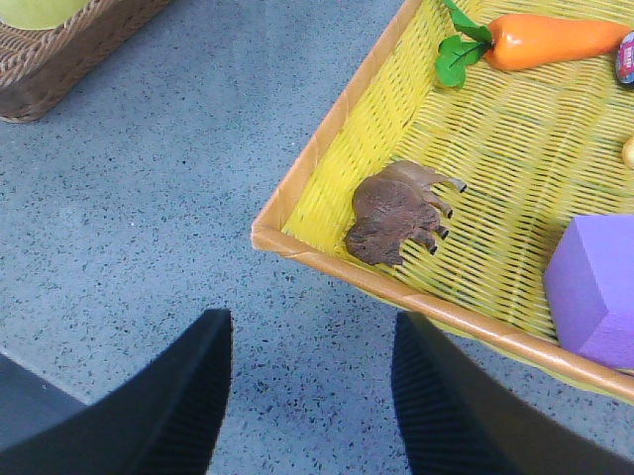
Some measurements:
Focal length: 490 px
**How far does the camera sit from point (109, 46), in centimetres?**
42.7

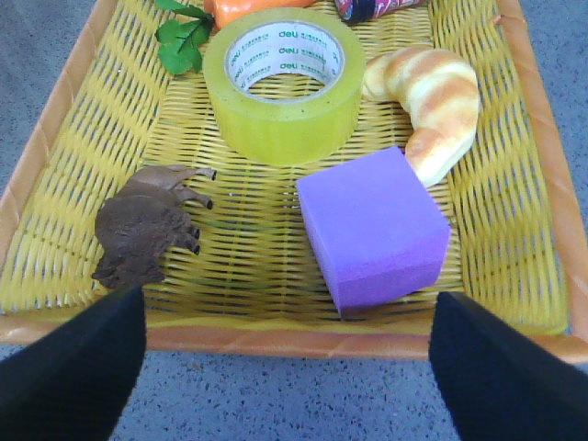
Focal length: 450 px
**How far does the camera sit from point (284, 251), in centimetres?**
27.9

